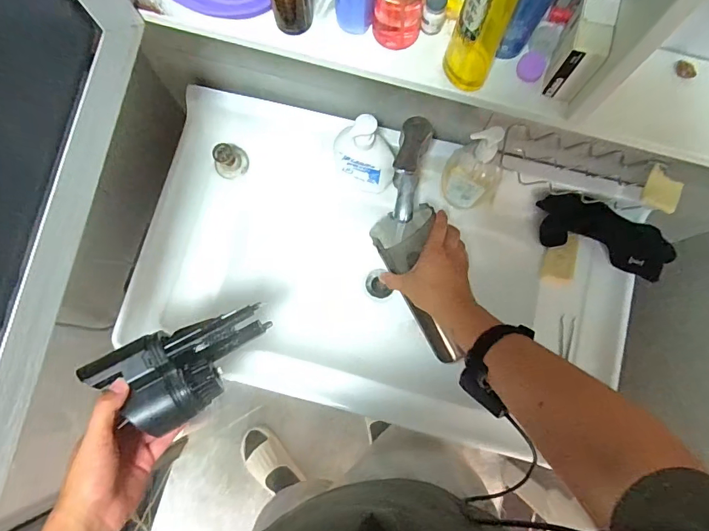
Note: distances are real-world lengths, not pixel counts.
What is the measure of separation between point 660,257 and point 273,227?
2.178 ft

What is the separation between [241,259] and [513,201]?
505mm

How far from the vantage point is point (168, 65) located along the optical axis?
795 mm

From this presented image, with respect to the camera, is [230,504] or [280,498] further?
[230,504]

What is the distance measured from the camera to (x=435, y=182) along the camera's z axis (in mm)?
773

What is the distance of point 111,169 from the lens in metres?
0.783

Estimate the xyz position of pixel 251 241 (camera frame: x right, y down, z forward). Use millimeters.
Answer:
(-193, -45, 816)

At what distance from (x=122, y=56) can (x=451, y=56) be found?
0.318 m

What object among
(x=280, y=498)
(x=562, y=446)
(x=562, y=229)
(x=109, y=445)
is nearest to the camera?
(x=562, y=446)

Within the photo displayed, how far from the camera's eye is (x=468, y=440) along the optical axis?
2.267 feet

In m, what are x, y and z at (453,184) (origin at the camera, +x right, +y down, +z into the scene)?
(0.160, -0.131, 0.694)

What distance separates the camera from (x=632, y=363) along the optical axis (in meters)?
0.842

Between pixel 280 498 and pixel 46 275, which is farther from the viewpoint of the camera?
pixel 280 498

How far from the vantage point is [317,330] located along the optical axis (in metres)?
0.865

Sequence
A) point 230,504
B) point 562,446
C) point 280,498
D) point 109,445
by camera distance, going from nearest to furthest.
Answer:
point 562,446
point 109,445
point 280,498
point 230,504

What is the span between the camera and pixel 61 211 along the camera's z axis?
380 mm

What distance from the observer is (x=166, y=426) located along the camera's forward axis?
485 mm

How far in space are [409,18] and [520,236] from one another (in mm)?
473

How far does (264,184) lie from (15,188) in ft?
1.577

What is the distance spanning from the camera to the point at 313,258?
34.00 inches

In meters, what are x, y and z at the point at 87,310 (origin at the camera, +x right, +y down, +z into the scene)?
(-0.497, 0.084, 0.811)

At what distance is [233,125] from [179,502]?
1.276 meters

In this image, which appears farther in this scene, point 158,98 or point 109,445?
point 158,98
